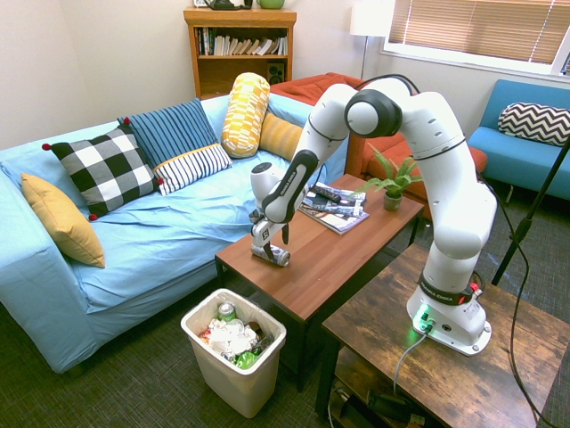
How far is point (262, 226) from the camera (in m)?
1.133
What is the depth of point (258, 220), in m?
1.132
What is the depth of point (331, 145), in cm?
88.8
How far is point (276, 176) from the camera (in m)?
1.061
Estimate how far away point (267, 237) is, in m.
1.170
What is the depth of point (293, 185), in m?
0.938
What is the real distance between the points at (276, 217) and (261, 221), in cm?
15.6
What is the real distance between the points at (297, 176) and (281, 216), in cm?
13.2
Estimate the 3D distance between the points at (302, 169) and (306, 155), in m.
0.040
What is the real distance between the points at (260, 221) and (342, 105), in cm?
47.7
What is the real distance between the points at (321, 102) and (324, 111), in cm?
3.0
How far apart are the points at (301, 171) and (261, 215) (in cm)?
28.6
